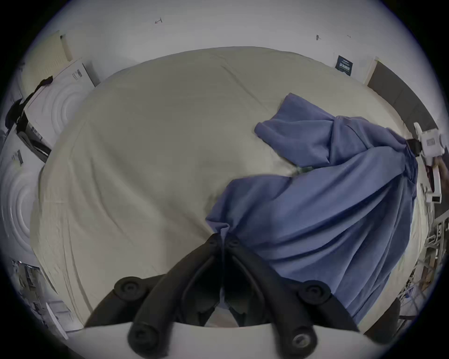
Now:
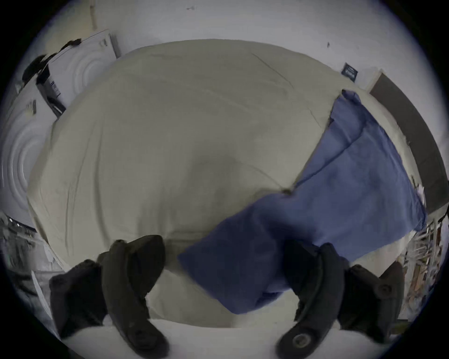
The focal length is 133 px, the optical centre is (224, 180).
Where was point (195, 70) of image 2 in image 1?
[145, 117]
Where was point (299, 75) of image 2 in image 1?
[295, 90]
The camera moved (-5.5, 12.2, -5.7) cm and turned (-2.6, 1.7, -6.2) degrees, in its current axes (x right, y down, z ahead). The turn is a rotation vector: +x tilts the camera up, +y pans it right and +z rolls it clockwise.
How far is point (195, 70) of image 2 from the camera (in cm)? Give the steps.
Same point in image 1: (145, 117)
Lens distortion: too large to triangulate
Depth by eye: about 22.1 cm
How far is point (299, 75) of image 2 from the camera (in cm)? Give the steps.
Same point in image 1: (295, 90)
Lens distortion: too large to triangulate
Depth by eye: about 25.4 cm
